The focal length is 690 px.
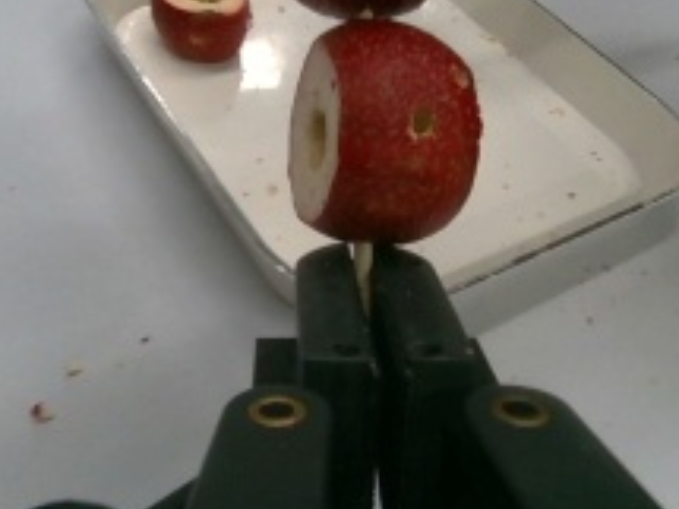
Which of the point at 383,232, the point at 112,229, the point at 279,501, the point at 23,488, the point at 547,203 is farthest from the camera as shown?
the point at 547,203

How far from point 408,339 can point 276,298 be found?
0.09 m

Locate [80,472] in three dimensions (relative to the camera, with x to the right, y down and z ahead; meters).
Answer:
(-0.048, 0.040, 0.121)

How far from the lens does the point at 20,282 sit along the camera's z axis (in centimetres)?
14.3

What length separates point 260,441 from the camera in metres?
0.06

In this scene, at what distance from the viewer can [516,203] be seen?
19.9cm

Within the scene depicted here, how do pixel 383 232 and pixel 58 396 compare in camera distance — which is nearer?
pixel 383 232

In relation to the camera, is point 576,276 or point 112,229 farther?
point 576,276

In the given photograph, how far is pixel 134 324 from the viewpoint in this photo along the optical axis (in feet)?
0.47

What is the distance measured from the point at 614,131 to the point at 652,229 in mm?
38

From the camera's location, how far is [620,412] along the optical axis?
0.16 meters

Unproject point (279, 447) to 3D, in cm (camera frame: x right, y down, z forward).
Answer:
(-0.5, 1.7, 6.0)

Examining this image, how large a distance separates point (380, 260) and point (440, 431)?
0.99 inches

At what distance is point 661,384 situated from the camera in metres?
0.17

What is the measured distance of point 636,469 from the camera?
0.505 feet

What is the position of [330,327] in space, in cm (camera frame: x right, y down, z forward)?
(-0.1, 0.8, 7.7)

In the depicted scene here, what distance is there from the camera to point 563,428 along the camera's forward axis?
0.06 m

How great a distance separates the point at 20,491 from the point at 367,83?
0.09m

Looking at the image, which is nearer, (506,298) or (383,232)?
(383,232)

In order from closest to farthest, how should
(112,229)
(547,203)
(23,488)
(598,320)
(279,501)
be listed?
(279,501)
(23,488)
(112,229)
(598,320)
(547,203)

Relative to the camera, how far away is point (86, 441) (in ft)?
0.41

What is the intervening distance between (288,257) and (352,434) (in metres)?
0.09

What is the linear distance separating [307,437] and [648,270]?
6.49 inches
